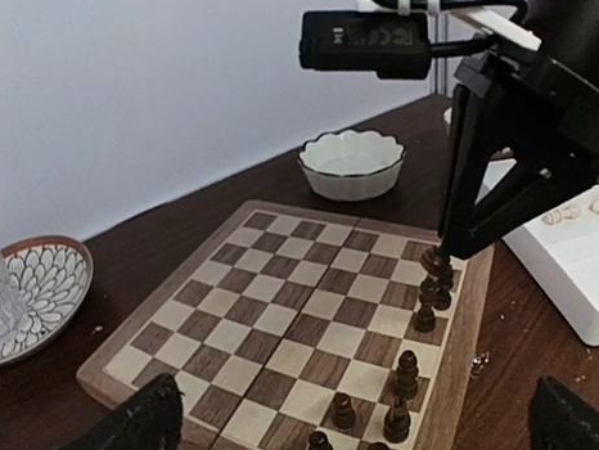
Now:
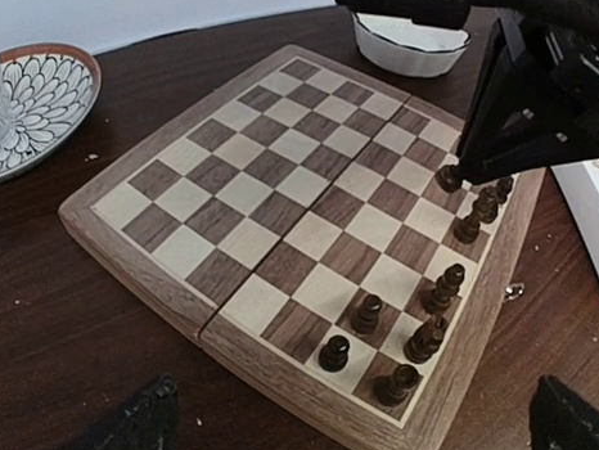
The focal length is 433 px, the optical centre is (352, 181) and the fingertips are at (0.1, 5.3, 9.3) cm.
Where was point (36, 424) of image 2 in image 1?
out of view
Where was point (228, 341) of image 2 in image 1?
out of view
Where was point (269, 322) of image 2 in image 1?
[263, 434]
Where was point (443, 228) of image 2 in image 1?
[404, 325]
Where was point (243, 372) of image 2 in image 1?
out of view
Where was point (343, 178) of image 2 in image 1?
[309, 304]
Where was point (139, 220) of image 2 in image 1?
[144, 373]
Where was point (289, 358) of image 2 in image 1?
out of view
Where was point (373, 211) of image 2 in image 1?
[339, 326]
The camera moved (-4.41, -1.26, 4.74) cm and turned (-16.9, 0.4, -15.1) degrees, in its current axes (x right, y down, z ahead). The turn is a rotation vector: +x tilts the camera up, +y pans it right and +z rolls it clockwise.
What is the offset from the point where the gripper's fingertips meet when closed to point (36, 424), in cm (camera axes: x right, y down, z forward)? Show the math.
In image 1: out of view, so can't triangulate
Depth ≈ 17.9 cm
Right of the camera ≈ -18.5 cm
Down from the camera ≈ 14.3 cm
From the fingertips = (right, down, depth) − fingertips = (-18.5, 14.3, 17.9) − (0.1, 5.3, 9.3) = (-18.6, 9.0, 8.6) cm
Between the fingers? no
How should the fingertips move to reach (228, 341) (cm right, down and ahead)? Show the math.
In image 1: out of view, so can't triangulate
Depth ≈ 22.0 cm
Right of the camera ≈ -6.8 cm
Down from the camera ≈ 8.8 cm
From the fingertips = (right, down, depth) − fingertips = (-6.8, 8.8, 22.0) − (0.1, 5.3, 9.3) = (-6.9, 3.5, 12.7) cm
Between the fingers? no
